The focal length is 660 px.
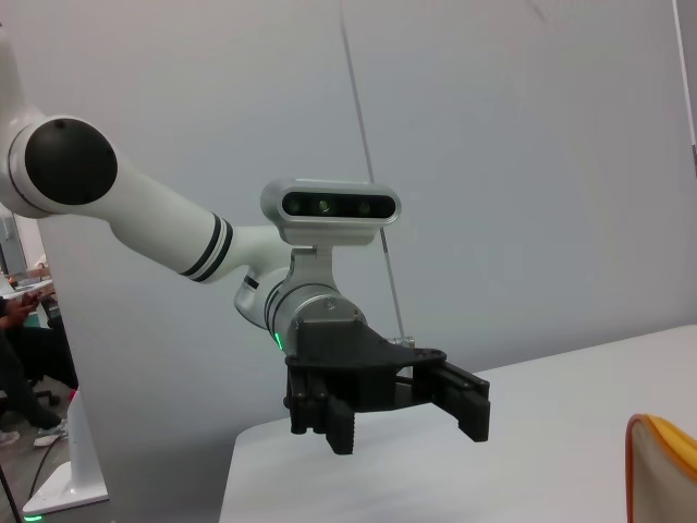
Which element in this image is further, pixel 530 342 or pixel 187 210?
pixel 530 342

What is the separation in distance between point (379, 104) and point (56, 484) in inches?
63.78

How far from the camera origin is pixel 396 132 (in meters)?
0.779

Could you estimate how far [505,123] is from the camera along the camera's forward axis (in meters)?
0.794

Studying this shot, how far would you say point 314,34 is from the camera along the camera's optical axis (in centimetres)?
75.0

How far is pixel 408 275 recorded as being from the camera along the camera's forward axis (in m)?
0.806

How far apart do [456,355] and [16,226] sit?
5.284 meters

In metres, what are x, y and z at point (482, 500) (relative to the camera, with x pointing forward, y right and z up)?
(0.512, 0.098, -0.183)

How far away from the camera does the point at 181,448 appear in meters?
0.790

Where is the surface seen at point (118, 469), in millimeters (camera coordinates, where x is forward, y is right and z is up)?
(784, -280, -243)

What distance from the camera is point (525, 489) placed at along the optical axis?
0.515 meters

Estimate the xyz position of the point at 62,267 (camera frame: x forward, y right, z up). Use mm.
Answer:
(748, -330, -5)

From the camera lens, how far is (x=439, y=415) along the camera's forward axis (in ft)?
2.293

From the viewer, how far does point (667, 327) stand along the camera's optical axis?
852 mm

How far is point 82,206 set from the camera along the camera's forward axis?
44.8cm

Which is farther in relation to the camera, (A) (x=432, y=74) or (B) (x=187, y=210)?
(A) (x=432, y=74)

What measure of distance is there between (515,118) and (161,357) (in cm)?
50.6

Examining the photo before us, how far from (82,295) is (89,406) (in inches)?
5.16

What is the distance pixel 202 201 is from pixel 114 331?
181mm

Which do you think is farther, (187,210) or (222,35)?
(222,35)

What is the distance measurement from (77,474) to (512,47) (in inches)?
61.62
